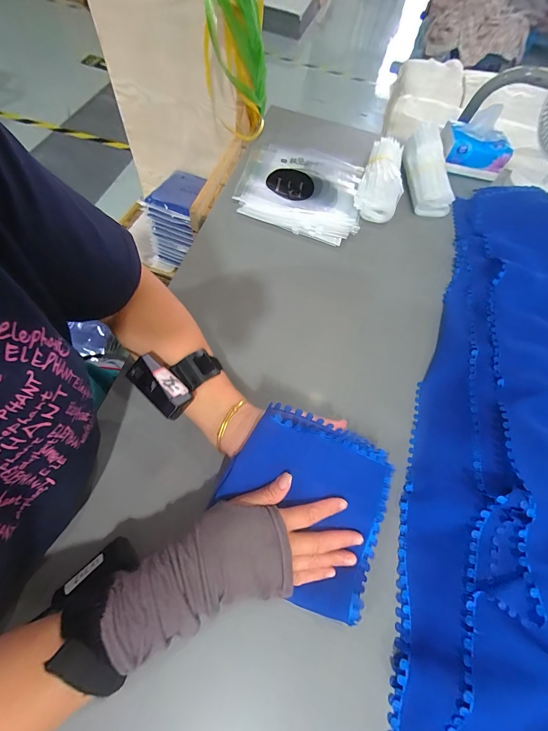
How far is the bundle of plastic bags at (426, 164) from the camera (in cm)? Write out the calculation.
Endpoints: (418, 125), (439, 217)
Physical size: about 20.0 cm
Size in the image = sqrt((439 - 418)^2 + (217 - 125)^2) = 94 px
Focal length: about 310 px
Distance from the camera = focal length * physical size / size in the image = 310 * 20.0 / 94 = 66.0 cm
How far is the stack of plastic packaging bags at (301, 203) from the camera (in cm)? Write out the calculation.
Endpoints: (236, 187), (359, 227)
Physical size: about 26.2 cm
Size in the image = sqrt((359 - 236)^2 + (227 - 187)^2) = 129 px
Distance from the camera = focal length * physical size / size in the image = 310 * 26.2 / 129 = 63.0 cm
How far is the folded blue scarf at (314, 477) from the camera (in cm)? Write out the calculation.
Endpoints: (220, 479), (376, 544)
Physical size: about 18.1 cm
Size in the image = sqrt((376 - 220)^2 + (544 - 479)^2) = 169 px
Distance from the camera = focal length * physical size / size in the image = 310 * 18.1 / 169 = 33.2 cm
